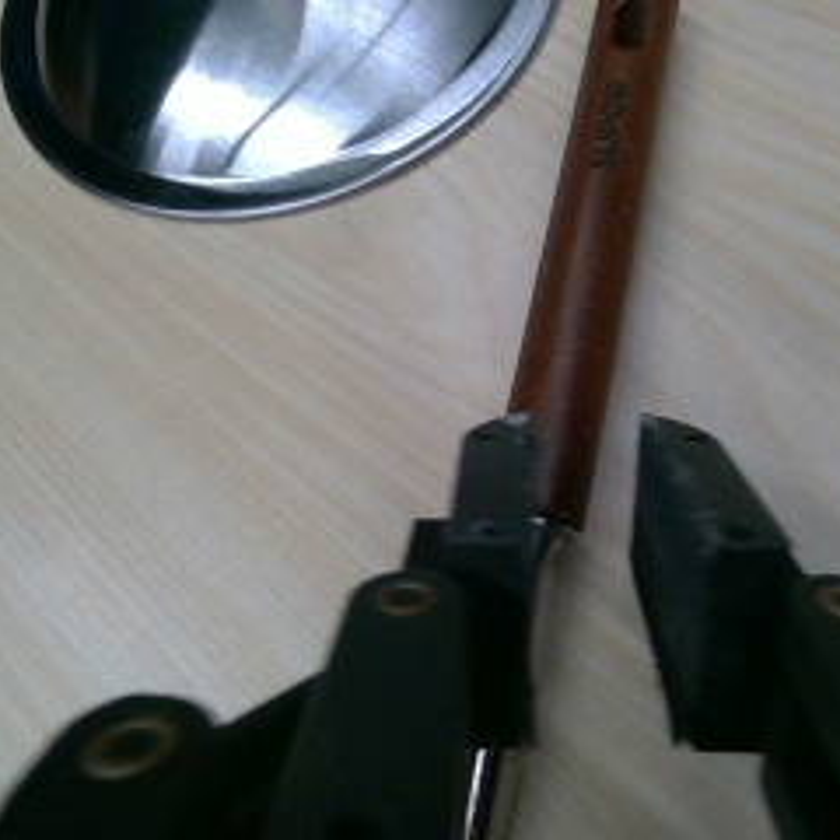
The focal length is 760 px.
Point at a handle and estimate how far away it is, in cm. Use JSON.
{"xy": [589, 264], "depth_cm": 13.0}
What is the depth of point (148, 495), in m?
0.15
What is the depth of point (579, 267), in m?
0.13
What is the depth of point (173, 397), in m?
0.16
